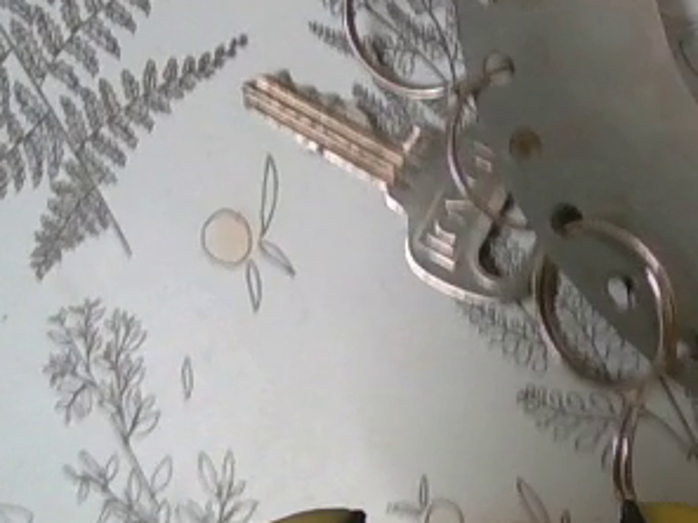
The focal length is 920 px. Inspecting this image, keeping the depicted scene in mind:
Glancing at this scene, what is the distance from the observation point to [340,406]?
13.5cm

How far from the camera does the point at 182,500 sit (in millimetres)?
142

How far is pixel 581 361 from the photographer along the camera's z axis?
12.4cm

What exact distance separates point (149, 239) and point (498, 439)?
0.061 metres

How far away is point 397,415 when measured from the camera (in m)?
0.132

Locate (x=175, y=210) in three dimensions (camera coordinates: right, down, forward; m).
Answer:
(-0.026, -0.008, 0.146)

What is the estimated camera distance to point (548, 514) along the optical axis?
12.4 cm

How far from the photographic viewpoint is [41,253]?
0.502 feet

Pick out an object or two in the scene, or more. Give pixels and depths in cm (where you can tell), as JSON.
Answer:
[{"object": "keyring", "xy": [597, 83]}, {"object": "bare key", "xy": [366, 159], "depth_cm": 13.6}]

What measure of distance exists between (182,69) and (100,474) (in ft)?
0.206

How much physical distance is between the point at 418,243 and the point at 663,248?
3.4cm

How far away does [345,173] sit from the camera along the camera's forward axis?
137mm

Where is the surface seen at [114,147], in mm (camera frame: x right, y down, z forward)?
(-36, -18, 150)

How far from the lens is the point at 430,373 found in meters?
0.131

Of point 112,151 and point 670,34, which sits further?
point 112,151

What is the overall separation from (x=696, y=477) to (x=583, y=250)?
33mm
